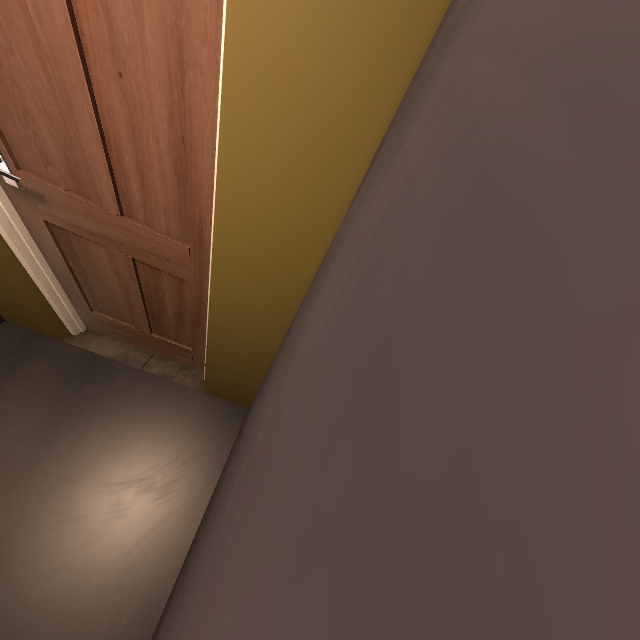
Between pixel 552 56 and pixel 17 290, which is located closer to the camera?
pixel 552 56

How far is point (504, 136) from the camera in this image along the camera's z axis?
0.066 metres

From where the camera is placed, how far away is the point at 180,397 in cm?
146.8

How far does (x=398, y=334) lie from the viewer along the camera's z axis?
0.077 m

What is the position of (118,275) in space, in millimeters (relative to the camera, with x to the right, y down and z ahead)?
(-887, -196, 1061)

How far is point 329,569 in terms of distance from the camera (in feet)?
0.197

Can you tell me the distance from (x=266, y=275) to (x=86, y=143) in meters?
0.612

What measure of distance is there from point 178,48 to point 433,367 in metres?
0.803

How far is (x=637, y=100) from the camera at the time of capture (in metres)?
0.036

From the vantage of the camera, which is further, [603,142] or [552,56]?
[552,56]

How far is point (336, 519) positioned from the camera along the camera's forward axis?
6.6cm

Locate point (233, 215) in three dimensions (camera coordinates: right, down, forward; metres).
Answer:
(-0.219, -0.264, 0.609)

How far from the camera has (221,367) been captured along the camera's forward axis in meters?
1.231

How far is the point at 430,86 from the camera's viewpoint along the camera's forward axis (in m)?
0.204

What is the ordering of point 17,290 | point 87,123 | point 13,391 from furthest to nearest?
point 13,391 > point 17,290 > point 87,123

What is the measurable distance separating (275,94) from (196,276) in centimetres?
71.6

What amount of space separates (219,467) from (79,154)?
1.456 m

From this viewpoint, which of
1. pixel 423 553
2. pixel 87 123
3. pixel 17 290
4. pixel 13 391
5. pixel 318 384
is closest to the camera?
pixel 423 553

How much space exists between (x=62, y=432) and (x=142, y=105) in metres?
1.489

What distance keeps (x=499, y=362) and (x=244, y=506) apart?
0.819 feet

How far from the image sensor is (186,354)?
1467mm

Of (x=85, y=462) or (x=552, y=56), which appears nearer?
(x=552, y=56)

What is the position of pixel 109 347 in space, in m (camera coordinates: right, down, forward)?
(-1.294, 0.169, 1.482)
